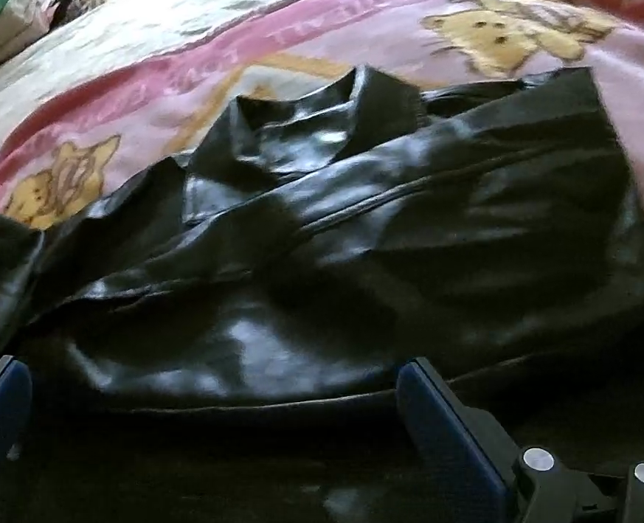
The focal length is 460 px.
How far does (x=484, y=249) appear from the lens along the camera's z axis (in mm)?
215

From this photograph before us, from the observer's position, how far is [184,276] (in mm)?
266

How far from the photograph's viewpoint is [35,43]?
144.3cm

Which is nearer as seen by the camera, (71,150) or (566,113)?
(566,113)

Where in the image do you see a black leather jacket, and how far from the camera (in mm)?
(366, 233), 248 mm

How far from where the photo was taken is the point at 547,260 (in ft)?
0.673

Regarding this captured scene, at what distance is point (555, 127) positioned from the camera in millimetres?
244

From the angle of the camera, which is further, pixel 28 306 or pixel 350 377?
pixel 28 306

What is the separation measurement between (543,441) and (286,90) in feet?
1.303

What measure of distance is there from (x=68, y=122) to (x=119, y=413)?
0.561 m

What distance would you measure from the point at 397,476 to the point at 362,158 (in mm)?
182

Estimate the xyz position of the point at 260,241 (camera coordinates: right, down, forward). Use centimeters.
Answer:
(-3.7, -1.2, 27.0)

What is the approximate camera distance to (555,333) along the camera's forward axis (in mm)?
187

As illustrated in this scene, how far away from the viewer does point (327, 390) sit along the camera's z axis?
7.72 inches

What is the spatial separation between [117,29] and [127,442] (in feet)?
3.683

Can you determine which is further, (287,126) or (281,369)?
(287,126)

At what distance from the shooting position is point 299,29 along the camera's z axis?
54.3 cm

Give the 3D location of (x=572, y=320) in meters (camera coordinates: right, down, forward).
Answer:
(0.119, 0.028, 0.188)

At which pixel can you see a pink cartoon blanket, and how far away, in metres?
(550,4), 0.407 metres
